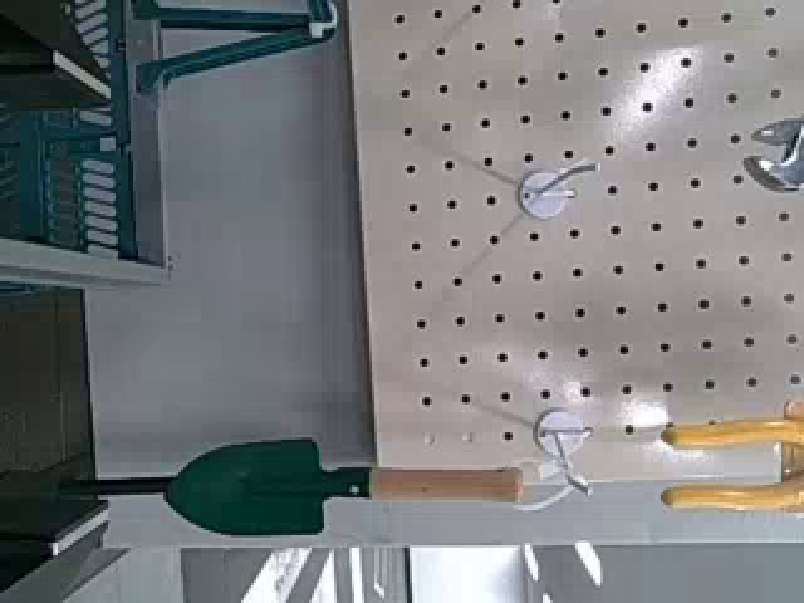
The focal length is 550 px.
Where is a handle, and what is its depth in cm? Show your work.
Location: (496, 486)
Opposite edges: (370, 484), (521, 484)
Apparent size = 521 − 370 = 151 px
Physical size ≈ 8.7 cm
Distance from the camera = focal length × physical size / apparent size = 550 × 8.7 / 151 = 31.7 cm
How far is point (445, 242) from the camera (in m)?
0.404
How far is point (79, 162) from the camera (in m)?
0.338
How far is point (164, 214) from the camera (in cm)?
32.8
